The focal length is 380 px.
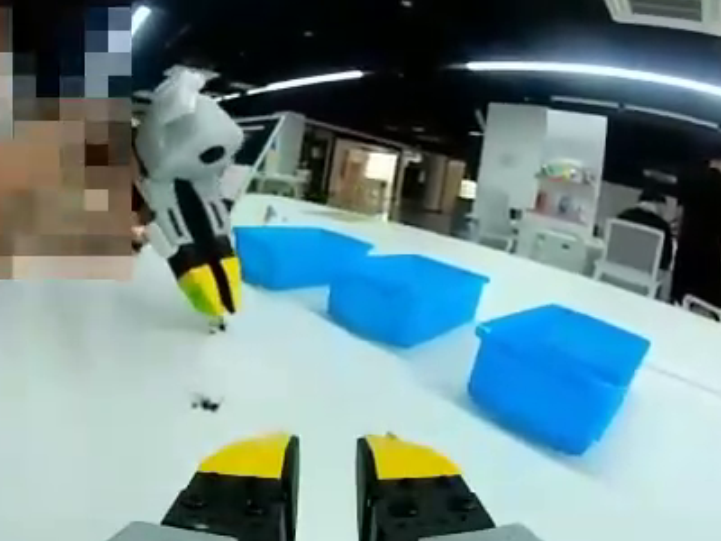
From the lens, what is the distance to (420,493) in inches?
3.21

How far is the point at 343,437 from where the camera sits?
206 mm

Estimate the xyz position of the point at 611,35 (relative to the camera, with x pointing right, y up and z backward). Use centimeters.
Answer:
(213.4, 188.0, -216.6)

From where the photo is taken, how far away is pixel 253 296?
0.407m

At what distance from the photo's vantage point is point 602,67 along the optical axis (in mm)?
2708

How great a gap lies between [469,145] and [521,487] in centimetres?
478.3

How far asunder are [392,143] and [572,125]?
220.5cm

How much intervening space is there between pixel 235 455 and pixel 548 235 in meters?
3.354

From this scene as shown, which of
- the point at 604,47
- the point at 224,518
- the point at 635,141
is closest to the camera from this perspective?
the point at 224,518

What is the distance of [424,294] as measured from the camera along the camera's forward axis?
1.086 ft

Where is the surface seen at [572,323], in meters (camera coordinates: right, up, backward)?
(0.217, -0.055, -0.343)

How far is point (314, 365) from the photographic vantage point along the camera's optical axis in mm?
285

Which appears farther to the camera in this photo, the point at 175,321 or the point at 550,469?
the point at 175,321

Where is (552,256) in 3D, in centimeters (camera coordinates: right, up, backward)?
(162.0, 10.1, -291.6)

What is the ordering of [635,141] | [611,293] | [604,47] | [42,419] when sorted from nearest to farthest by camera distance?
1. [42,419]
2. [611,293]
3. [604,47]
4. [635,141]

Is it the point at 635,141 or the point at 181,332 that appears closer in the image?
the point at 181,332

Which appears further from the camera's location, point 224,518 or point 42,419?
point 42,419

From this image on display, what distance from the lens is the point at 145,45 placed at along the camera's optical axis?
3654mm

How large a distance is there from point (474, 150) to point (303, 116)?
7.257 ft

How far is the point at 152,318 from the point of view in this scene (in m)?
0.299

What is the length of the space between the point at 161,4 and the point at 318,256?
413.1 centimetres

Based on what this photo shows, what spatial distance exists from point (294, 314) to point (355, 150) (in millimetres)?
4486

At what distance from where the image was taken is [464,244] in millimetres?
1130
